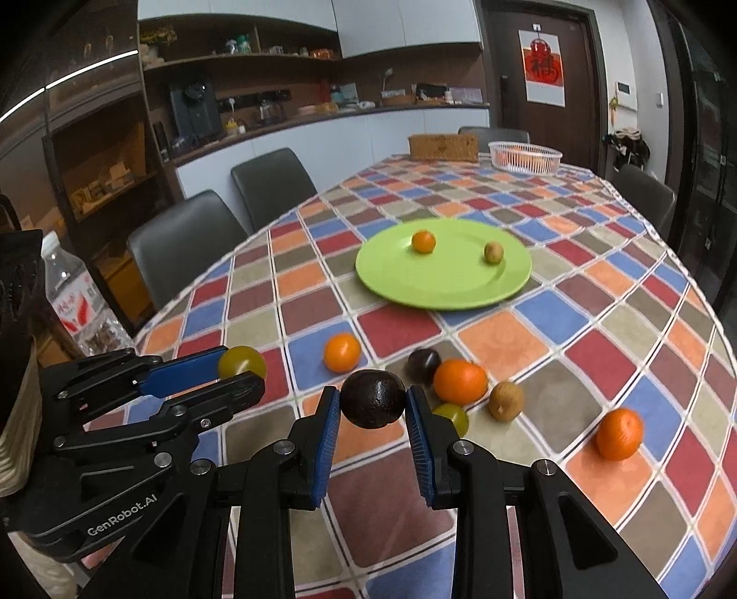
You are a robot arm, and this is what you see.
**Question:** In this image, is the small orange fruit at (x=341, y=354) narrower than 0.6 inches? (Y/N)
**Answer:** N

**Question:** Give me the depth of the green plate.
**Answer:** 12.5 inches

